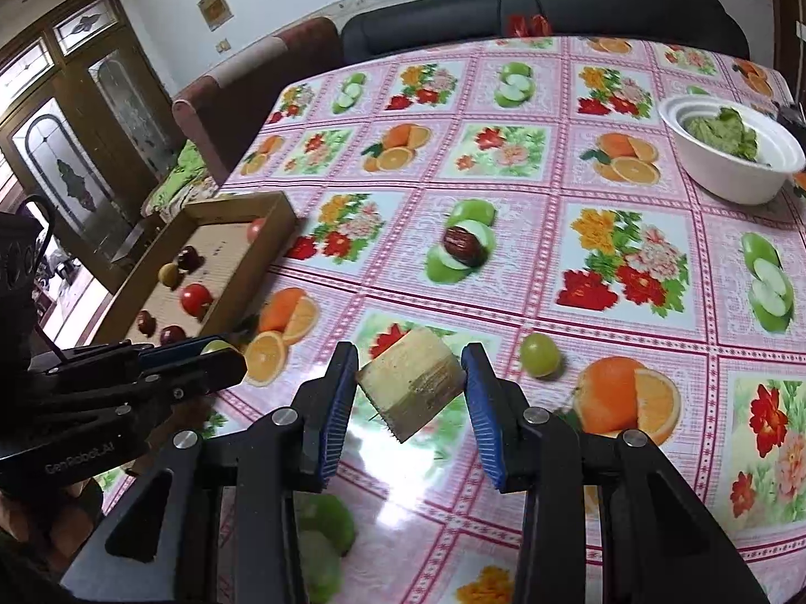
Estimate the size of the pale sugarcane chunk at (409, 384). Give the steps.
Actual size ~ 3.1 cm
Edge pixels: (377, 410), (451, 352)
Size in pixels = sqrt((451 - 377)**2 + (410 - 352)**2) = 94 px
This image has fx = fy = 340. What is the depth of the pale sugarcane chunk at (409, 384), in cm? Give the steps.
Depth = focal length * actual size / size in pixels = 340 * 3.1 / 94 = 11.2 cm
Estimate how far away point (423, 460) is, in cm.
16.1
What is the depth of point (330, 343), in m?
0.233
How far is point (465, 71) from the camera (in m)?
0.400
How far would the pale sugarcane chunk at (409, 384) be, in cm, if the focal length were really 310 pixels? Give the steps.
Depth = focal length * actual size / size in pixels = 310 * 3.1 / 94 = 10.2 cm
